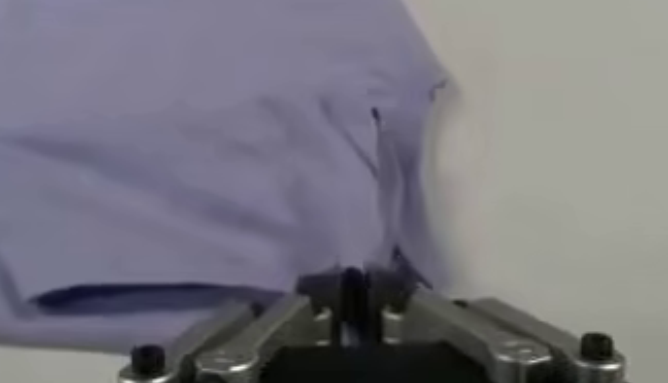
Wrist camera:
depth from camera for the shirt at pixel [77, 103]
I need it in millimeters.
339
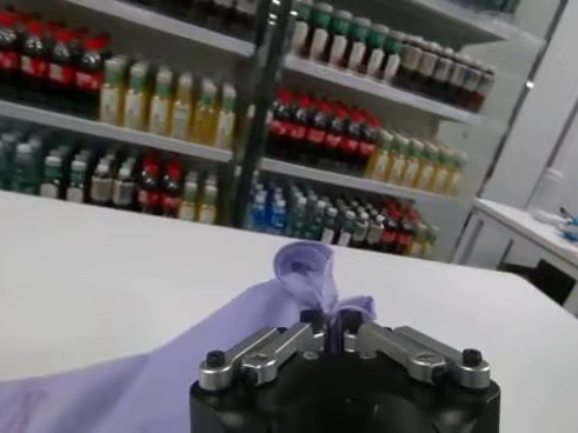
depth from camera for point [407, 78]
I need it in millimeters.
1469
